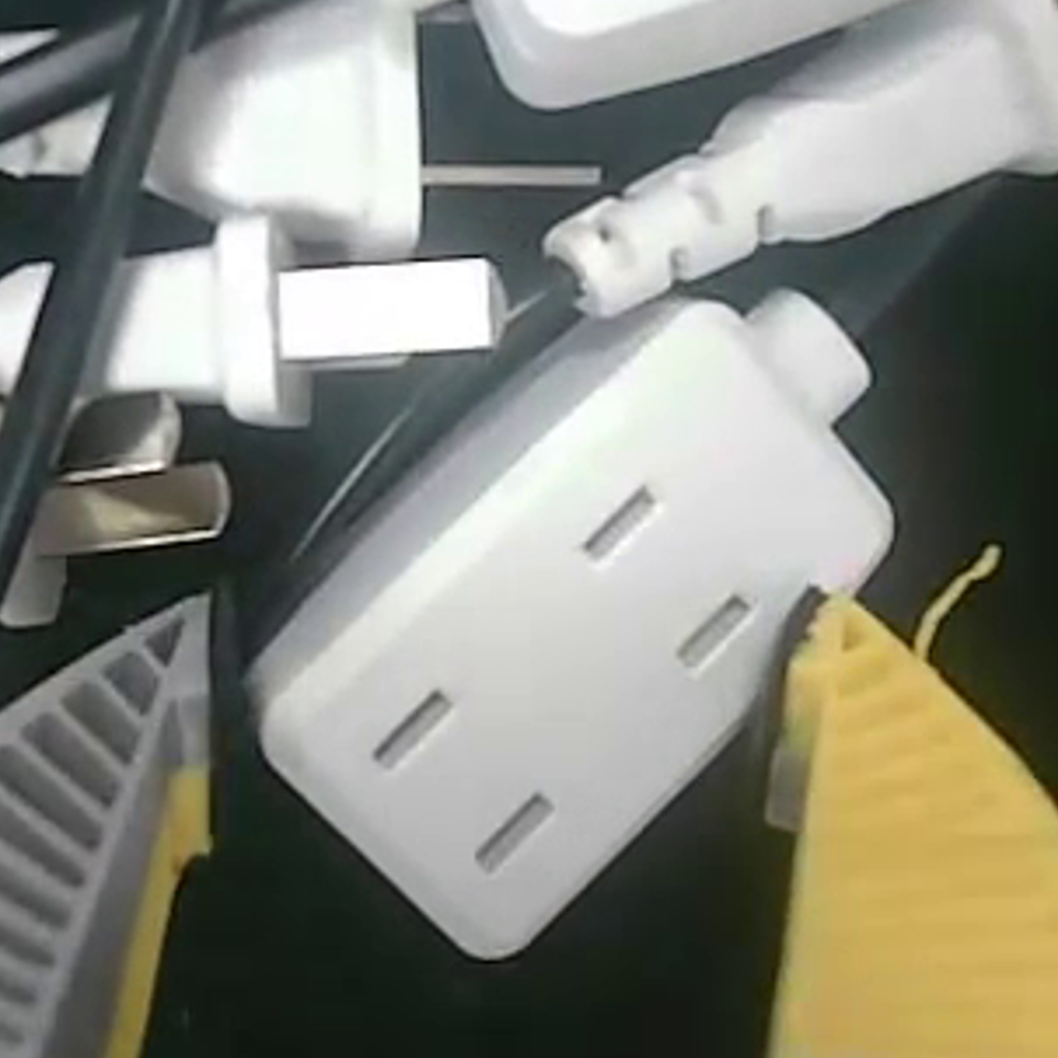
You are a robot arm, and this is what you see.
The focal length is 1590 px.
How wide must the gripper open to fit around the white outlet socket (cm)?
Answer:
3.1
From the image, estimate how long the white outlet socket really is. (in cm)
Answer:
5.3
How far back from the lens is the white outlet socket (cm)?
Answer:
11.4
